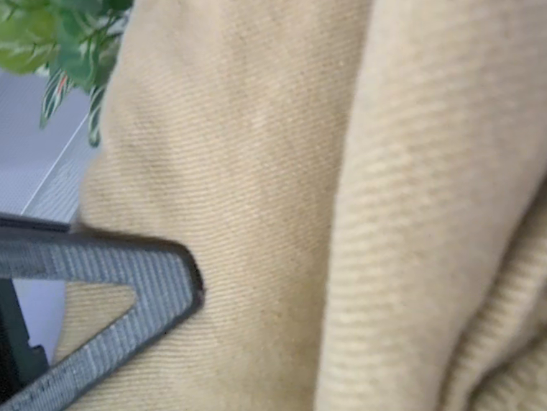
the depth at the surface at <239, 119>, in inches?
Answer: 4.8in, roughly.
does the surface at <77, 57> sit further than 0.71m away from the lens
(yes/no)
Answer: No.
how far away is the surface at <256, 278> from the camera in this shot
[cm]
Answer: Roughly 12.3cm from the viewpoint.
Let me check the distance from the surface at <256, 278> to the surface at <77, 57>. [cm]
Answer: It's about 22.7cm.
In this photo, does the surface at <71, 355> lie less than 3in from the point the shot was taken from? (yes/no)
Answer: No.
